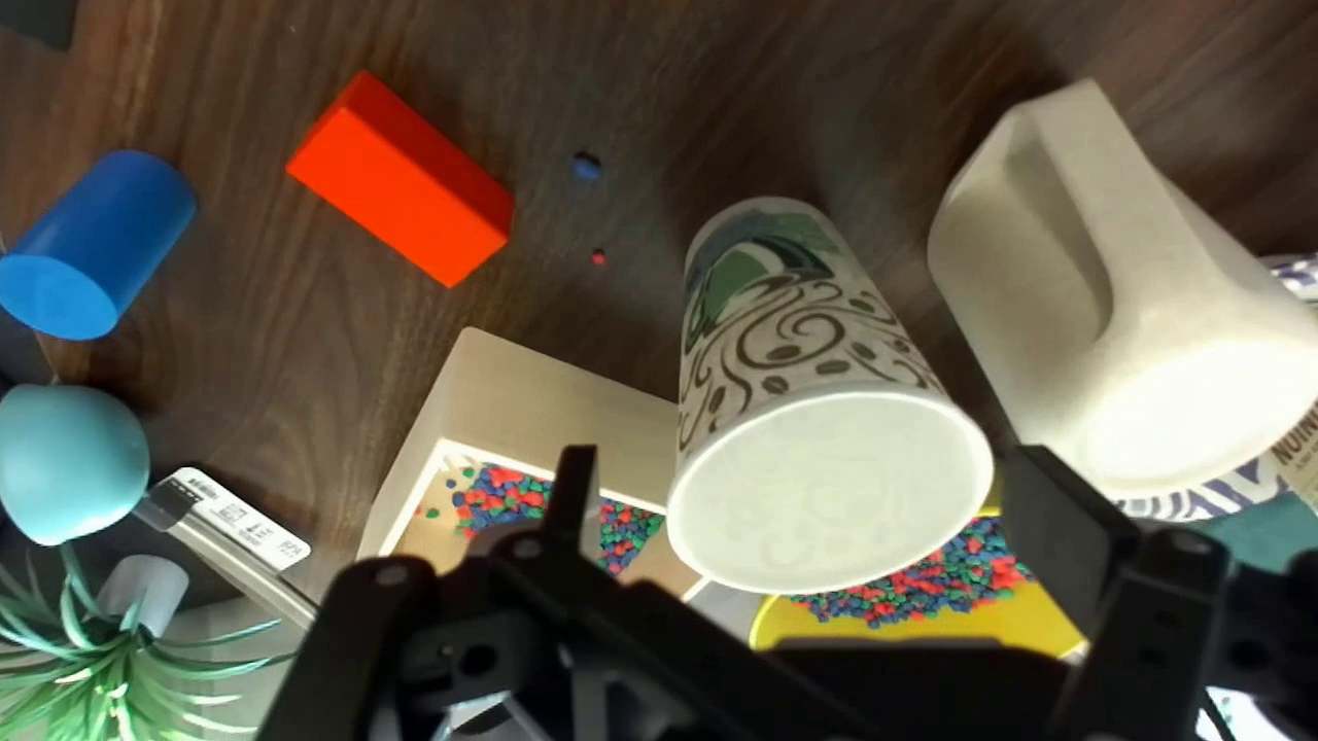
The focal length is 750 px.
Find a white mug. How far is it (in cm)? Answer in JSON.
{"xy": [1122, 298], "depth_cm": 19.3}
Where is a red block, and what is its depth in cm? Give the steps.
Pixel: (402, 181)
Edges: (369, 232), (447, 139)
Size in the image = sqrt((447 - 369)^2 + (232 - 139)^2) = 121 px
Actual size: about 3.8 cm
Depth = focal length * actual size / size in the image = 750 * 3.8 / 121 = 23.6 cm
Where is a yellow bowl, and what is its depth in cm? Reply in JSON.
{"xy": [926, 616], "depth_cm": 42.4}
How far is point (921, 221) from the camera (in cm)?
27.8
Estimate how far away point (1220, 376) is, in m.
0.195
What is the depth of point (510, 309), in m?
0.293
